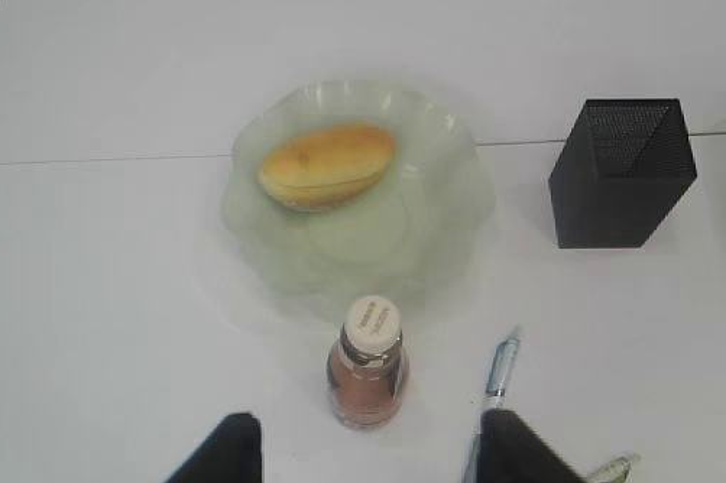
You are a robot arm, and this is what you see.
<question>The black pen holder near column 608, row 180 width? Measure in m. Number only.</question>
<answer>0.120</answer>
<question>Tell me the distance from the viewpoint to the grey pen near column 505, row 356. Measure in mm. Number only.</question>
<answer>557</answer>
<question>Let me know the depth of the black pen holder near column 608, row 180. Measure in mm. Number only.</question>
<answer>512</answer>
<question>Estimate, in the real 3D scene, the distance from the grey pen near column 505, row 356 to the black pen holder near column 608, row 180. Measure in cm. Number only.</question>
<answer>15.3</answer>
